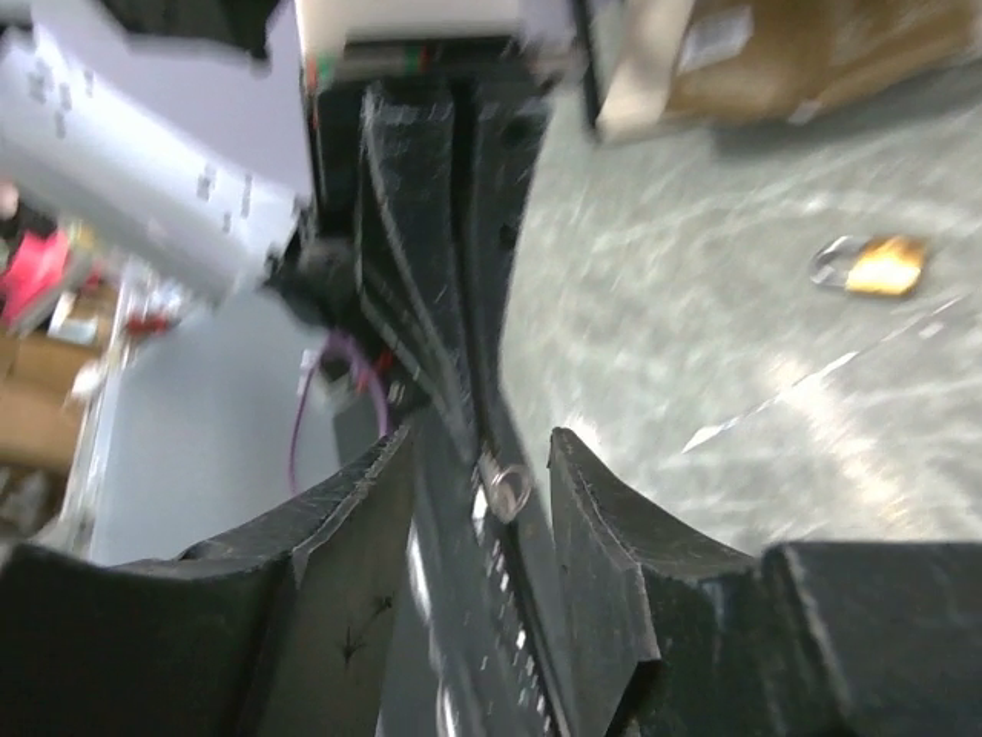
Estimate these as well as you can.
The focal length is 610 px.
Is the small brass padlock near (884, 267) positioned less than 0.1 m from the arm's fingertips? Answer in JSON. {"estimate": false}
